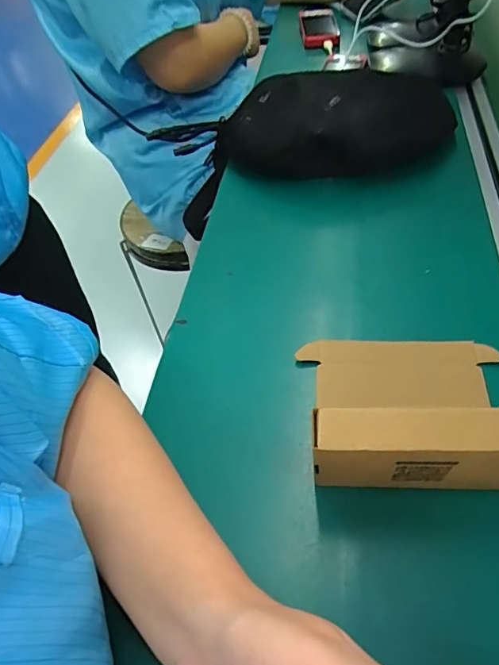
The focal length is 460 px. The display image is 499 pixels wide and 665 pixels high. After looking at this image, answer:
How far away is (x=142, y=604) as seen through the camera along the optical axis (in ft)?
0.731

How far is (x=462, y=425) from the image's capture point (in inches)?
9.28

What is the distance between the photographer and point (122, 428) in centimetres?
30.1

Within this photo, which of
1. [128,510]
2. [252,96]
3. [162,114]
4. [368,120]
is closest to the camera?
[128,510]

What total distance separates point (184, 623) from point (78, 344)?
18.8 cm

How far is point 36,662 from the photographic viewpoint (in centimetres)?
18.7

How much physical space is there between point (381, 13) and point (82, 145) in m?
1.926

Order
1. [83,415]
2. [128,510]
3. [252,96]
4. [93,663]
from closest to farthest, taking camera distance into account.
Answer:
[93,663] < [128,510] < [83,415] < [252,96]

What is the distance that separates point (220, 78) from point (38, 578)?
2.619 feet

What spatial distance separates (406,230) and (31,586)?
48.3 cm

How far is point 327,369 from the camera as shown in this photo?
0.373m

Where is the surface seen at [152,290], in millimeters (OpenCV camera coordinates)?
(-206, -87, 1053)

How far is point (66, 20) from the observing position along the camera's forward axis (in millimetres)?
711

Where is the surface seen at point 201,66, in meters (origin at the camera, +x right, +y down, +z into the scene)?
(-0.066, -0.396, 0.745)

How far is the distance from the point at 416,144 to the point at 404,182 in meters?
0.043

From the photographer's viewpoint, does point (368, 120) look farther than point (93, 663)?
Yes

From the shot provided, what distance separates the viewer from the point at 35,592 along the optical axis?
0.200 meters

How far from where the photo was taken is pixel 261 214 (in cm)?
52.4

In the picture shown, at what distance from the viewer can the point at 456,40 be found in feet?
2.158

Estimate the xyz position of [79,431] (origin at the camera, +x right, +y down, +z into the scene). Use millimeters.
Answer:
(-103, 63, 293)

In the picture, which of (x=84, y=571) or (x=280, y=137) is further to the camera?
(x=280, y=137)

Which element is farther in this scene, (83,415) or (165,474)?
(83,415)

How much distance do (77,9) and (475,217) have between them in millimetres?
580
